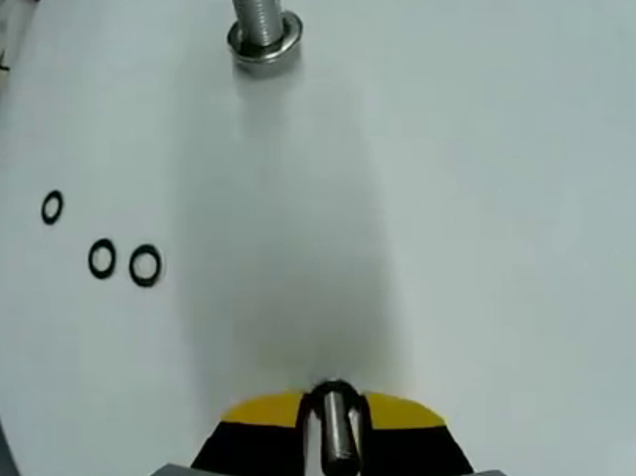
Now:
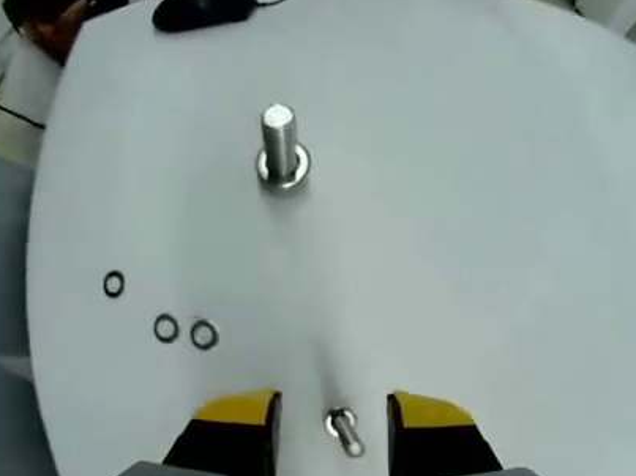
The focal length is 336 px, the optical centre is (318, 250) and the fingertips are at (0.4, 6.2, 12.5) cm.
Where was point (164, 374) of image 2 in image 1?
[101, 322]
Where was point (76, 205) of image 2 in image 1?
[30, 125]
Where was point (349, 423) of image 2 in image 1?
[339, 406]
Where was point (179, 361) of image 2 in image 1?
[118, 304]
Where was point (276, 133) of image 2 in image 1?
out of view
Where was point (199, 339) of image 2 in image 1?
[139, 271]
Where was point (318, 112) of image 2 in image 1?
[315, 7]
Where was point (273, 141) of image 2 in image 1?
out of view
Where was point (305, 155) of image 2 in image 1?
[296, 24]
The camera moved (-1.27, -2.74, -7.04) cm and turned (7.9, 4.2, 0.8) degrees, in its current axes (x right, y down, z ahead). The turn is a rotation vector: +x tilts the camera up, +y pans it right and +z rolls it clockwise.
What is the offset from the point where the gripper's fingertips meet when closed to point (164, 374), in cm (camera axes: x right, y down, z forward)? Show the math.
Same point in image 1: (101, 322)
Lens distortion: too large to triangulate
Depth by eye ≈ 19.0 cm
Right of the camera ≈ -10.0 cm
Down from the camera ≈ 8.0 cm
From the fingertips = (right, down, depth) − fingertips = (-10.0, 8.0, 19.0) − (0.4, 6.2, 12.5) = (-10.4, 1.8, 6.5) cm
Between the fingers? no
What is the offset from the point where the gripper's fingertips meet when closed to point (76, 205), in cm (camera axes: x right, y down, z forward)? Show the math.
Same point in image 1: (30, 125)
Lens distortion: too large to triangulate
Depth by eye ≈ 21.6 cm
Right of the camera ≈ -19.4 cm
Down from the camera ≈ -3.6 cm
From the fingertips = (right, down, depth) − fingertips = (-19.4, -3.6, 21.6) − (0.4, 6.2, 12.5) = (-19.8, -9.8, 9.1) cm
Between the fingers? no
